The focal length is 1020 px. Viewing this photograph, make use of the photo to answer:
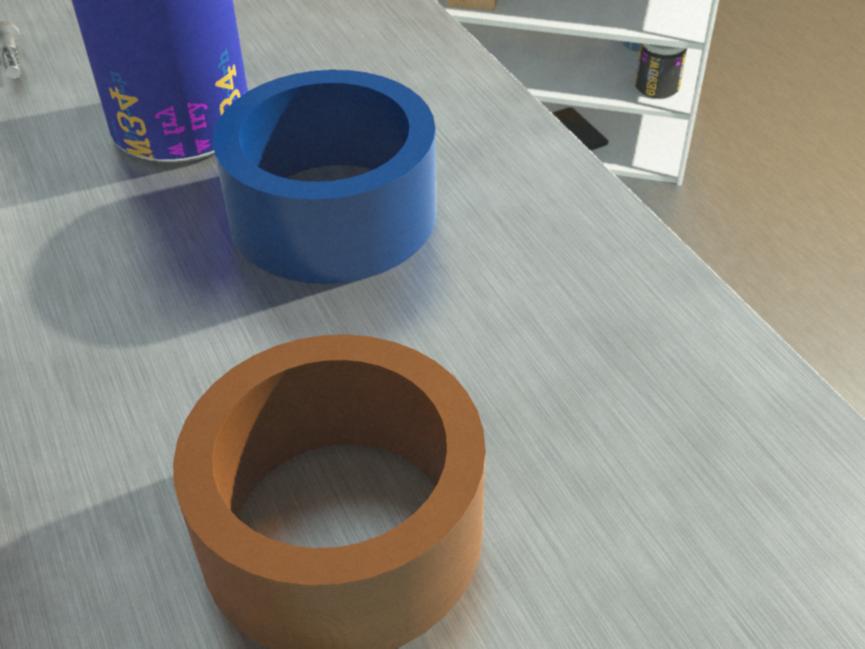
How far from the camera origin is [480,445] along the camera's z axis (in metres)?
0.33

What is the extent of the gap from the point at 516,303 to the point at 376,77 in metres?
0.13

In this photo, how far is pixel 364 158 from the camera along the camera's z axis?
1.671 feet

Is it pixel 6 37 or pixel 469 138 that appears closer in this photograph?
pixel 469 138

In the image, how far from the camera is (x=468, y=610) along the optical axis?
0.34 meters

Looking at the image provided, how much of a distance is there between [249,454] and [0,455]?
10.3 centimetres

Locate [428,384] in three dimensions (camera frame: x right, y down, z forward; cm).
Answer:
(-0.1, 2.1, 34.8)

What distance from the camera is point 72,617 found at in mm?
342

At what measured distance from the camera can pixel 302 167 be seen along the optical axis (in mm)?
511

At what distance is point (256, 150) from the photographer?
480mm

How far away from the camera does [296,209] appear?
425 millimetres

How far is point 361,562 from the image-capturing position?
11.82 inches

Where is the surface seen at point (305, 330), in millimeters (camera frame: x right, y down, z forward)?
(-54, 2, 434)

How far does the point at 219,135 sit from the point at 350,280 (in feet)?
0.28

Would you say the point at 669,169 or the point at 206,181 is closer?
the point at 206,181

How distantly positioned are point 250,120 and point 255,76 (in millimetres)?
119

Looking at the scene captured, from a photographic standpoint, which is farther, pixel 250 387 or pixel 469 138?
pixel 469 138

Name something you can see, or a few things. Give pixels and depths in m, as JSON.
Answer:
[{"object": "bolt", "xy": [9, 48], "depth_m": 0.578}]
